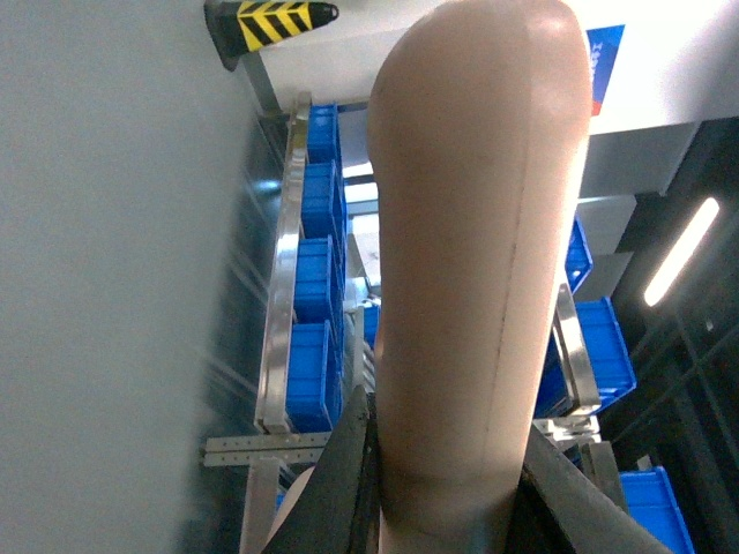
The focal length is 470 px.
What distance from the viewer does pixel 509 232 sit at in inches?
2.39

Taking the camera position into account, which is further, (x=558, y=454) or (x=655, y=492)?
(x=655, y=492)

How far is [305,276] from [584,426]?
1186mm

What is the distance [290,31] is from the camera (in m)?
2.204

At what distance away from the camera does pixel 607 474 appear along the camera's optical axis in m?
1.434

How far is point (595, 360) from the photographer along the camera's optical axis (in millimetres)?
1608

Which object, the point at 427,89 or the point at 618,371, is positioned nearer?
the point at 427,89

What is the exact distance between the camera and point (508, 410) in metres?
0.069

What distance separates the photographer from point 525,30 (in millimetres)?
58

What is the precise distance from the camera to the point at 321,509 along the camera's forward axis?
6.4cm

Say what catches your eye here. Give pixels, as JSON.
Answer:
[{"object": "blue-and-white sign", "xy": [604, 67]}]

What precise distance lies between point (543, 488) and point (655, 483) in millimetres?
1702

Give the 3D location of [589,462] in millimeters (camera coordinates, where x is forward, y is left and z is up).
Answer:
(1462, -669, -552)

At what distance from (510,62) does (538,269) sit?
2.7 centimetres

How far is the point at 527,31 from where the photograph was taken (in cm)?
5.8

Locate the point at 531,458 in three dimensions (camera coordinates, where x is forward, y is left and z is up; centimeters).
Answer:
(6.9, -2.3, -2.6)

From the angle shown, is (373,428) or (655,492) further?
(655,492)
